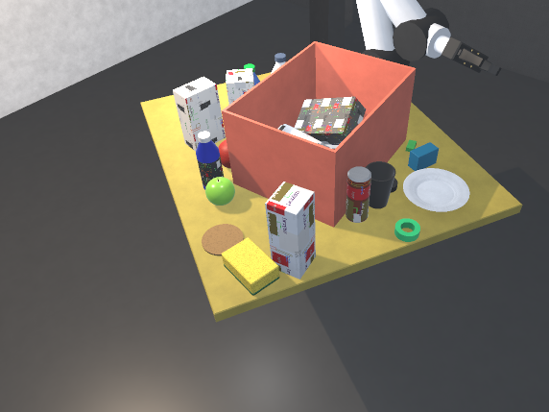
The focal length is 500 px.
Find the depth of the can near <358, 194>.
[A] 3.6 ft
[B] 1.0 ft
[C] 1.9 ft
Answer:
[A] 3.6 ft
Find the depth of the coaster near <221, 238>.
[A] 12.6 ft
[B] 2.1 ft
[C] 3.8 ft
[D] 6.9 ft
Answer:
[C] 3.8 ft
Find the depth of the box near <199, 110>.
[A] 4.4 ft
[B] 7.0 ft
[C] 11.3 ft
Answer:
[A] 4.4 ft
Find the depth of the spot at pixel <380, 274>.
[A] 6.7 ft
[B] 3.1 ft
Answer:
[A] 6.7 ft
Find the depth of the spot at pixel <406, 194>.
[A] 2.6 ft
[B] 3.9 ft
Answer:
[B] 3.9 ft
Find the depth of the spot at pixel <393, 156>.
[A] 2.0 ft
[B] 4.4 ft
[C] 0.4 ft
[D] 0.9 ft
Answer:
[B] 4.4 ft
What's the distance between the box near <199, 110> and the can near <358, 194>?
[A] 1.7 ft
[B] 0.8 ft
Answer:
[A] 1.7 ft
